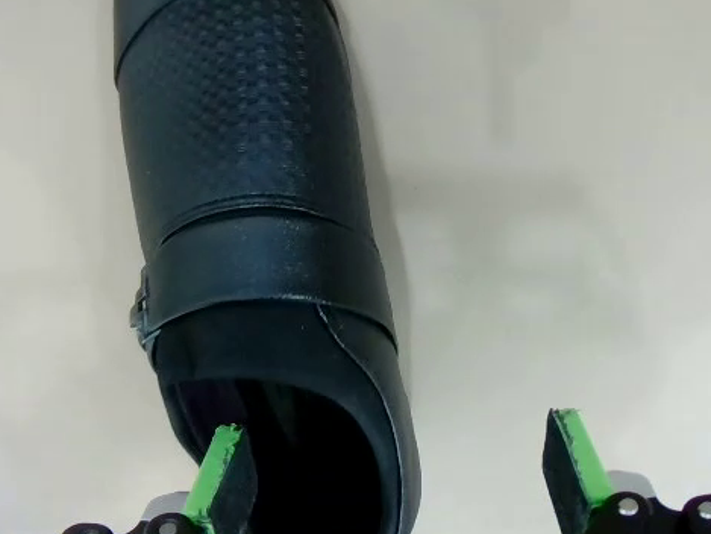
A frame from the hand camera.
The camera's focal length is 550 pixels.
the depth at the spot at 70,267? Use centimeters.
approx. 23.9 cm
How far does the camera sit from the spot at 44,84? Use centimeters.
approx. 20.8 cm
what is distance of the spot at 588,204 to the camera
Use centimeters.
approx. 19.4 cm
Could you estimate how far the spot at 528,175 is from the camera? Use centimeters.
approx. 19.4 cm
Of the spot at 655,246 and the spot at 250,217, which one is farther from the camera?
the spot at 655,246
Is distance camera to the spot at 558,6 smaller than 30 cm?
yes
